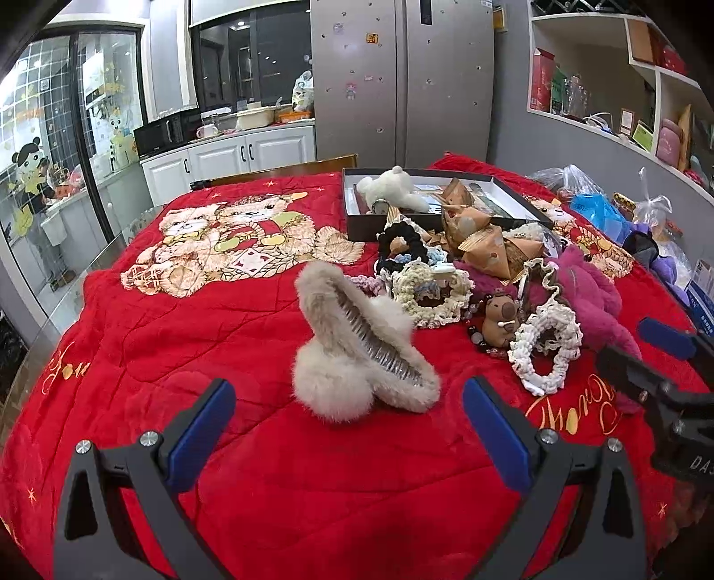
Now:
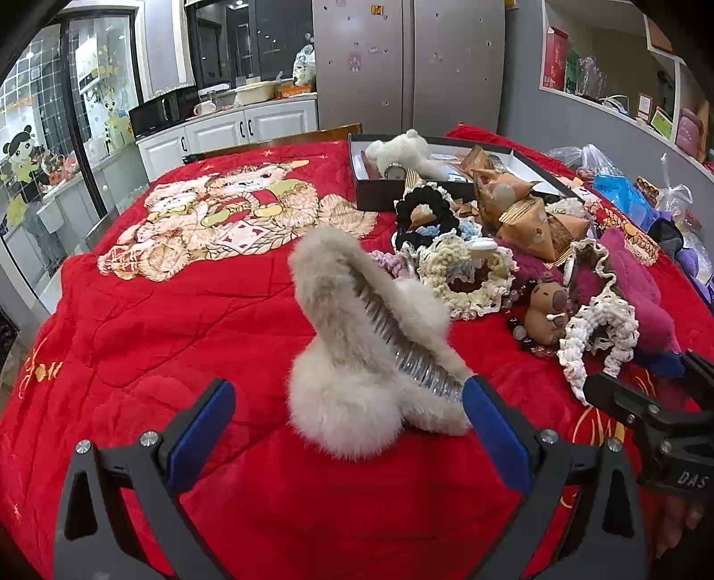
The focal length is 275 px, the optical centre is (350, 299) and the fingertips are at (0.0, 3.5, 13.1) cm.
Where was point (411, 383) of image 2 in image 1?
[379, 368]
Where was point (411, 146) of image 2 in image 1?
[395, 182]
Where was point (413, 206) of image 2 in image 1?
[391, 238]
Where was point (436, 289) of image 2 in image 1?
[405, 304]
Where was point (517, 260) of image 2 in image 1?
[475, 279]
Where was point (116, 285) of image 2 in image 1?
[140, 299]
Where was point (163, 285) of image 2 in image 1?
[184, 300]
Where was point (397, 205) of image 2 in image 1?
[379, 237]
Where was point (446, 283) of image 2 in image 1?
[414, 299]
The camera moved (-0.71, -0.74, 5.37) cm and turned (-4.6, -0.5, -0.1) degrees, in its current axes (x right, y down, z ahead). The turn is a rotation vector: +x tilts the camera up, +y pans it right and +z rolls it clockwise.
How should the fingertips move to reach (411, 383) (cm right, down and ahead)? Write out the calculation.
Same point in image 1: (379, 368)
Lens distortion: small
Without the rotation = (379, 368) rotated by (4.6, 0.5, 0.1) degrees = (381, 345)
Disparity in y = 345 − 383 = -38 px
Pixels from centre = 345 − 299 = 46 px
Depth = (focal length × move down − pixels from centre × move ahead) / disparity = (275 × (-0.74) − 46 × 5.37) / (-38) = (-203.5 − 247.02) / (-38) = -450.52 / (-38) = 11.9 cm
Right of the camera ≈ 2.8 cm
Down from the camera ≈ 3.9 cm
Offset = (right, down, depth) − fingertips = (2.8, 3.9, 11.9) − (0.0, 3.5, 13.1) = (2.8, 0.4, -1.2) cm
Would closing now pinch that exact spot? maybe
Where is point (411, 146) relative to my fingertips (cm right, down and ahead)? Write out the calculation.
Same point in image 1: (395, 182)
Lens distortion: too large to triangulate
Estimated depth ≈ 27.9 cm
Right of the camera ≈ 7.1 cm
Down from the camera ≈ -17.9 cm
Offset = (right, down, depth) − fingertips = (7.1, -17.9, 27.9) − (0.0, 3.5, 13.1) = (7.1, -21.4, 14.8) cm
Would closing now pinch that exact spot? no
